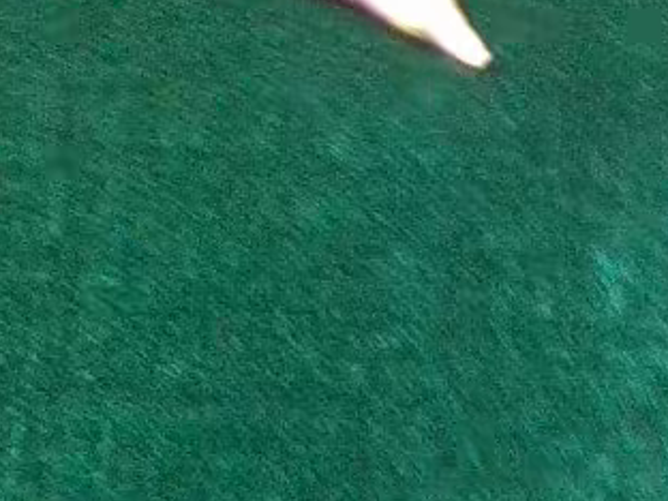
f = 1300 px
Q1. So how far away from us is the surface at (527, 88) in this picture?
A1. Around 44.1 centimetres

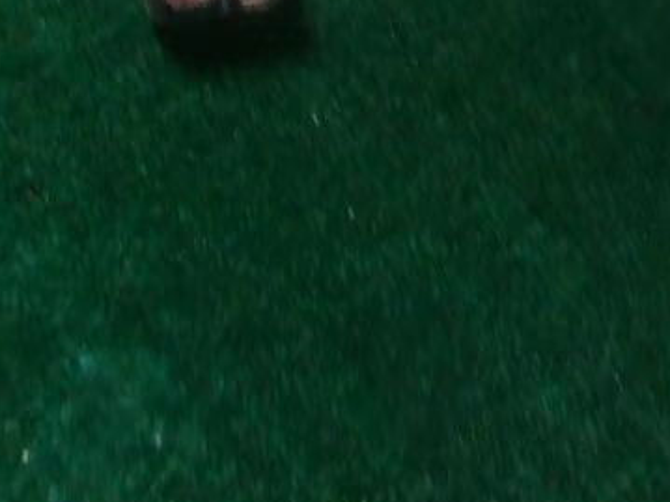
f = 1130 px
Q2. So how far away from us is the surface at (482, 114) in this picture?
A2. Around 35.8 centimetres

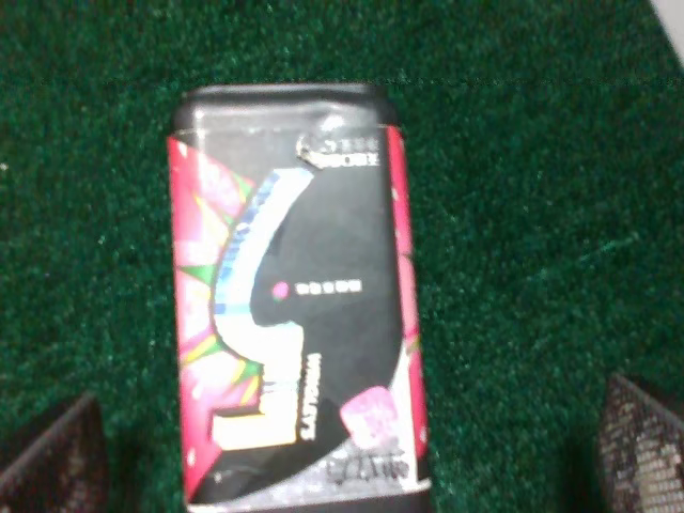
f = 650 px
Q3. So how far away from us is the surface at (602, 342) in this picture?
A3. Around 15.9 centimetres

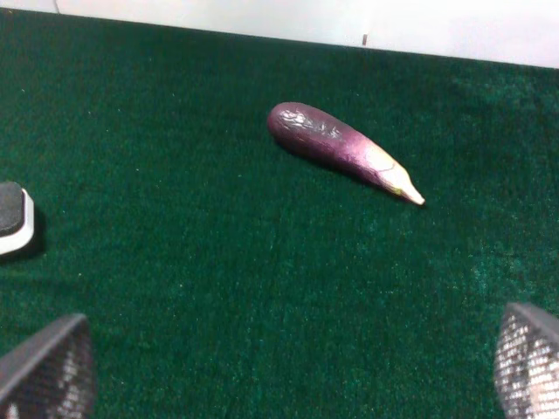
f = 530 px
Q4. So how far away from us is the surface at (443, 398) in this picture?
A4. Around 38.4 centimetres

